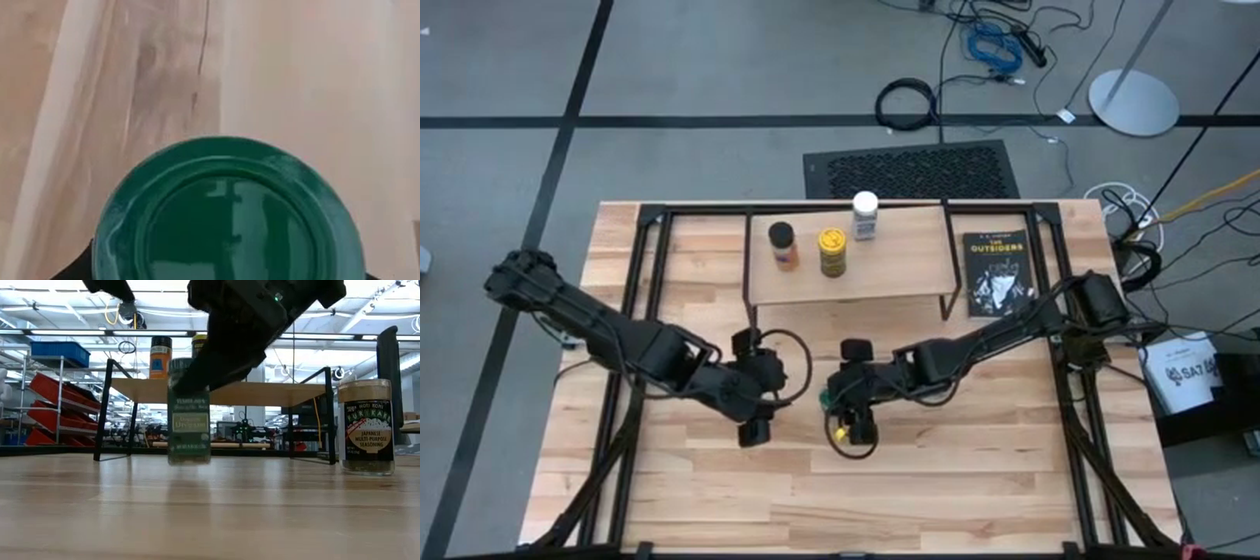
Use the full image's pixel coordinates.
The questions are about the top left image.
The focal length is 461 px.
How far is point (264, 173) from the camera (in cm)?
7.8
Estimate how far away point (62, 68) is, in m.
0.24
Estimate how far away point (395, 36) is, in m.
0.25
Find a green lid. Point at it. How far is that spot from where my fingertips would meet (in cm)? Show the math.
Where the fingertips would meet: pixel (214, 265), depth ≈ 10.9 cm
Green lid: pixel (228, 262), depth ≈ 7.2 cm
Ahead = object depth − fingertip depth = 7.2 − 10.9 = -3.7 cm
Right of the fingertips ≈ -0.1 cm
Down from the fingertips ≈ -0.7 cm
Distance = √(ahead² + right² + down²) = √((-3.7)² + (-0.1)² + (-0.7)²) = 3.8 cm
